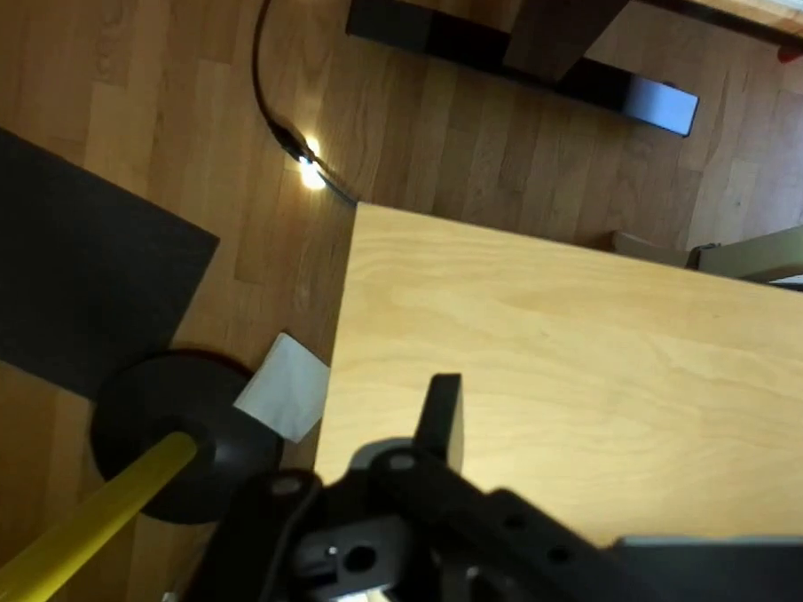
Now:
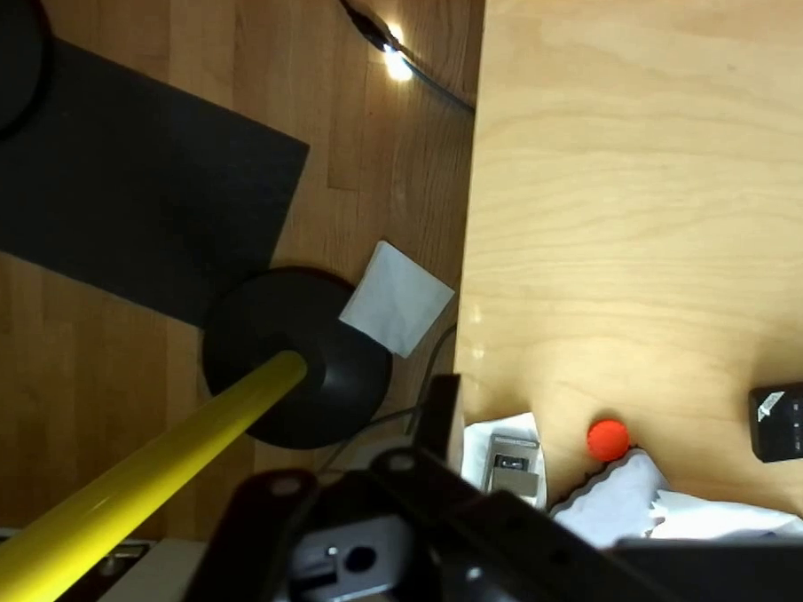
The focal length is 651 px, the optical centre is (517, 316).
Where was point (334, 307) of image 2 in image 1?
[229, 393]
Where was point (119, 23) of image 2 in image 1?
[37, 106]
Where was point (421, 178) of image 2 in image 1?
[326, 278]
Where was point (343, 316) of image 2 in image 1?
[238, 403]
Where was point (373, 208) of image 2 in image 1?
[278, 301]
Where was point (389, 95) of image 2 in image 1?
[302, 200]
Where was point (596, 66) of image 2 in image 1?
[436, 324]
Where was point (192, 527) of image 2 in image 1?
[65, 595]
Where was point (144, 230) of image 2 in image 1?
[43, 303]
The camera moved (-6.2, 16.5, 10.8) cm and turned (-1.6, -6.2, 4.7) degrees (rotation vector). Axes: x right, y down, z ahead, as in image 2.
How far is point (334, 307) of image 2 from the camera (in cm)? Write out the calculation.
Same point in image 1: (229, 393)
Lens distortion: small
Without the rotation = (229, 393) rotated by (1.6, 6.2, -4.7) degrees = (317, 391)
Disparity in y = 391 - 307 = 84 px
Pixels from centre = 391 - 316 = 75 px
Depth = (focal length * move down - pixels from centre * move ahead) / disparity = (651 * 16.5 - 75 * 10.8) / 84 = (10741.5 - 810) / 84 = 9931.5 / 84 = 118.2 cm
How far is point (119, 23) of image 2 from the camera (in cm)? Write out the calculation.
Same point in image 1: (37, 106)
Lens distortion: small
Without the rotation = (37, 106) rotated by (1.6, 6.2, -4.7) degrees = (120, 136)
Disparity in y = 136 - 23 = 113 px
Pixels from centre = 136 - 316 = -180 px
Depth = (focal length * move down - pixels from centre * move ahead) / disparity = (651 * 16.5 - (-180) * 10.8) / 113 = (10741.5 - (-1944)) / 113 = 12685.5 / 113 = 112.3 cm
